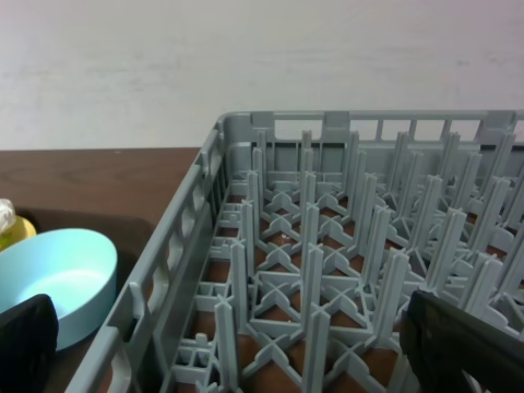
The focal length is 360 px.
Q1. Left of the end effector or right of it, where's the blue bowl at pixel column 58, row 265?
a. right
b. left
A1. b.

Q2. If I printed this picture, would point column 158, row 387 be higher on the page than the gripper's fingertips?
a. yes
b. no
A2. b.

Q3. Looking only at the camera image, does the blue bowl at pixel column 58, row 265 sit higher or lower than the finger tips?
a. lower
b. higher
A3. b.

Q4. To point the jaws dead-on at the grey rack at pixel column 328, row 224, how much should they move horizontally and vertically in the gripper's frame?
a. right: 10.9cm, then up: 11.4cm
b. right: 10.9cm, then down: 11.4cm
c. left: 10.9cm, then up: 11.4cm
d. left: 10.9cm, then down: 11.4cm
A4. b.

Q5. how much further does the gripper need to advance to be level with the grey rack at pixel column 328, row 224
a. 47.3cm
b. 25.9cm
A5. b.

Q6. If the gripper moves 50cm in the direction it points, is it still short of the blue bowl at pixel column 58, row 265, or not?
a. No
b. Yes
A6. a.

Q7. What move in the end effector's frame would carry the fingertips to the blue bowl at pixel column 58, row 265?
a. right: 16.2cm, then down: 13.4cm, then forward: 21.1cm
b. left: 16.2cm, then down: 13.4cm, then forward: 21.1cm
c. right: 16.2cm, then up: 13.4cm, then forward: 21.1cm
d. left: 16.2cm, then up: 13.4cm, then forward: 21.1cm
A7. b.

